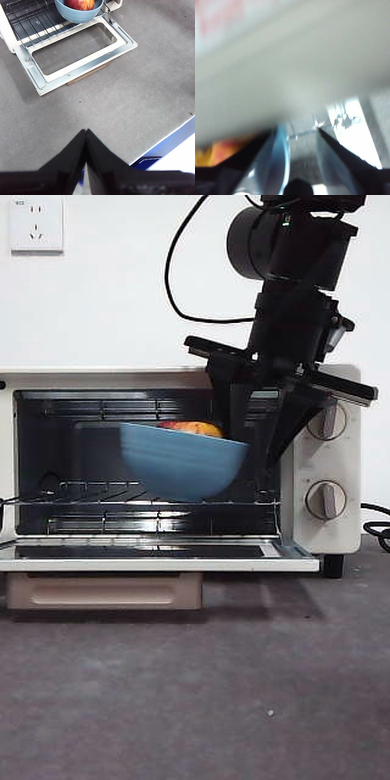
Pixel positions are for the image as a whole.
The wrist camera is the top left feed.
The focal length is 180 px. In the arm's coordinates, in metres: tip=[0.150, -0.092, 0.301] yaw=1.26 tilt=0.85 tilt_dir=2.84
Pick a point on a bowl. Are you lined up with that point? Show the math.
Bowl: at (74, 15)
Where the gripper would land if lowered vertically: (87, 180)
Gap right in the image: about -0.028 m
Gap up in the image: about 0.355 m
Image right, in the arm's axes = (cos(yaw), sin(yaw)) = (cos(1.26), sin(1.26)) = (0.306, 0.952)
Image up, in the arm's axes = (-sin(yaw), cos(yaw)) = (-0.952, 0.306)
Move = gap right * image right + gap up * image up = -0.028 * (0.306, 0.952) + 0.355 * (-0.952, 0.306) = (-0.347, 0.082) m
Target = tip + move = (0.150, -0.092) + (-0.347, 0.082) = (-0.197, -0.010) m
Distance to move = sqrt((-0.347)^2 + 0.082^2) = 0.357 m
Lined up (within 0.02 m)? 0.357 >= 0.02, so no
